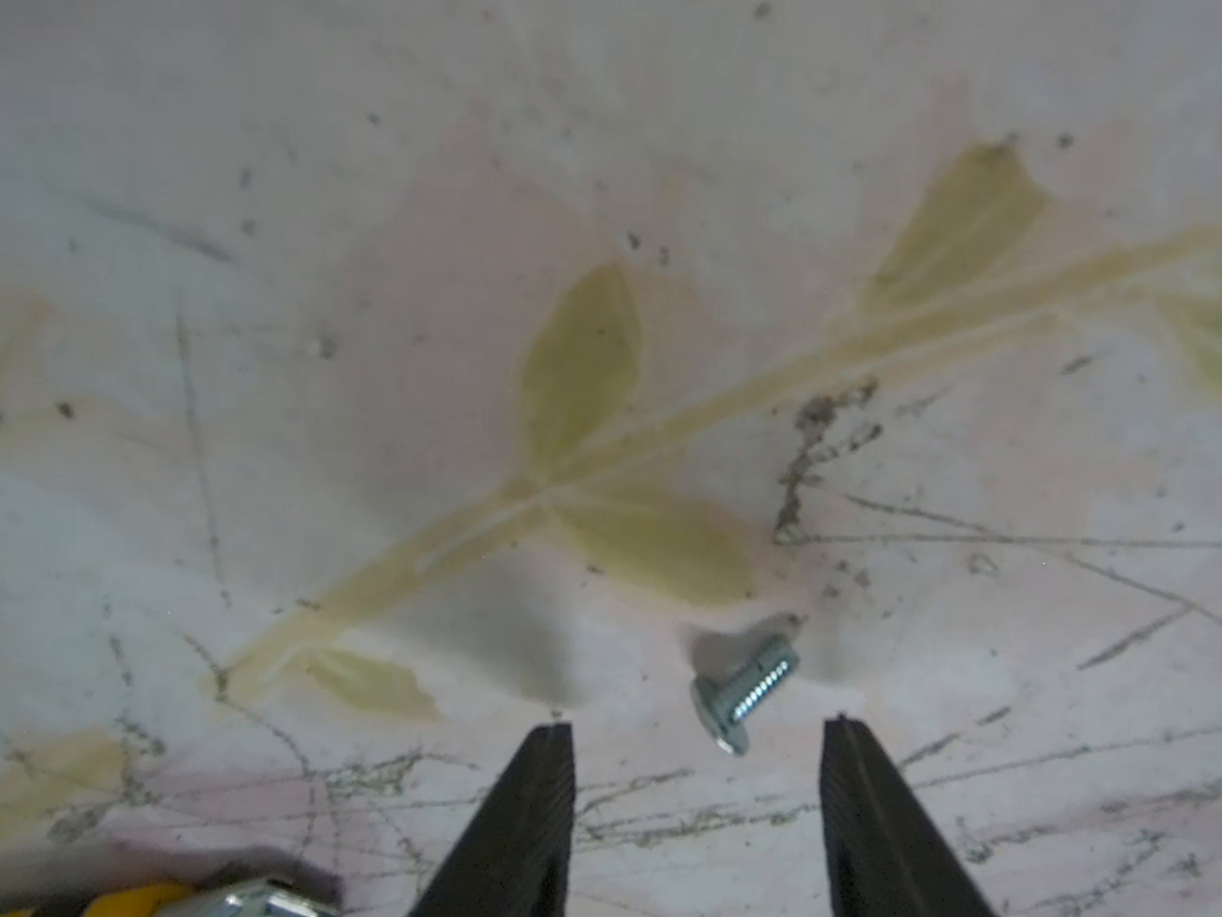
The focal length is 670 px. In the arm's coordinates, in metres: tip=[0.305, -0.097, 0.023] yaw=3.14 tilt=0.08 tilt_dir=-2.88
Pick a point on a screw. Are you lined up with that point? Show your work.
Screw: pixel (726, 699)
Where the gripper would land: (694, 707)
Offset right in the image ≈ 0.005 m
Offset up in the image ≈ 0.003 m
Image right, in the arm's axes = (cos(yaw), sin(yaw)) = (cos(3.14), sin(3.14)) = (-1.000, 0.002)
Image up, in the arm's axes = (-sin(yaw), cos(yaw)) = (-0.002, -1.000)
Move = offset right · image right + offset up · image up = 0.005 · (-1.000, 0.002) + 0.003 · (-0.002, -1.000) = (-0.005, -0.003) m
New position = tip + move = (0.305, -0.097) + (-0.005, -0.003) = (0.300, -0.100) m
Distance to move = √((-0.005)² + (-0.003)²) = 0.006 m
Lined up (within 0.02 m)? 0.006 < 0.02, so yes
